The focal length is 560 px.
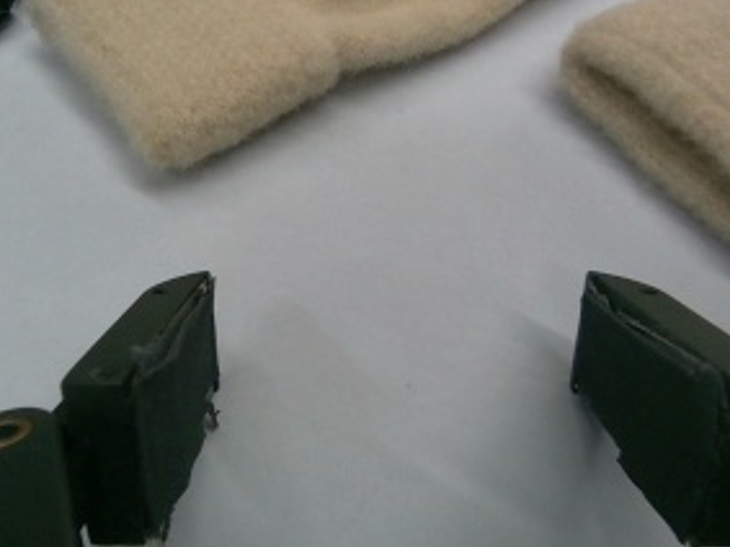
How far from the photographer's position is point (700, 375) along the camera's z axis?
6.5cm

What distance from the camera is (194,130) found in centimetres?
12.5

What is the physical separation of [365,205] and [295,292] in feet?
0.09

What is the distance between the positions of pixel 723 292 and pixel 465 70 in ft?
0.28

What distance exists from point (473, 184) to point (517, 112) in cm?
2.8

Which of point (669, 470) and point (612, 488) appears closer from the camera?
point (669, 470)

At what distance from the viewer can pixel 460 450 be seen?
10.3 centimetres

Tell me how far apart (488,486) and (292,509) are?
1.38 inches

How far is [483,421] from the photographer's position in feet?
0.35

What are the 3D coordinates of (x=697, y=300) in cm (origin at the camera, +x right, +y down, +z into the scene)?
(7.0, 0.6, 12.0)

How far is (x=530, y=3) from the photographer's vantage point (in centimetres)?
16.9

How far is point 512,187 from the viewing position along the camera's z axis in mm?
134

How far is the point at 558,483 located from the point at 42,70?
16.3 centimetres

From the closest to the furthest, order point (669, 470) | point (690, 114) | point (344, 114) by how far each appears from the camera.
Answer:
point (669, 470) → point (690, 114) → point (344, 114)

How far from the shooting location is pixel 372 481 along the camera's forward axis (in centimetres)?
10.0

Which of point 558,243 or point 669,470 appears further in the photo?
point 558,243

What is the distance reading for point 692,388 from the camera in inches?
2.61

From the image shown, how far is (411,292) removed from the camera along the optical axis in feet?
0.39

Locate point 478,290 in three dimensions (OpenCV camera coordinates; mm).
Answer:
(24, 4, 120)

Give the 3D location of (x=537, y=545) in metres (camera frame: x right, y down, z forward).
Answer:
(0.029, 0.046, 0.095)

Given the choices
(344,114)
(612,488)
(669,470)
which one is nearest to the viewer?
(669,470)

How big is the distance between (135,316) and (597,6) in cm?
16.2

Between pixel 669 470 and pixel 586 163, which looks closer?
pixel 669 470
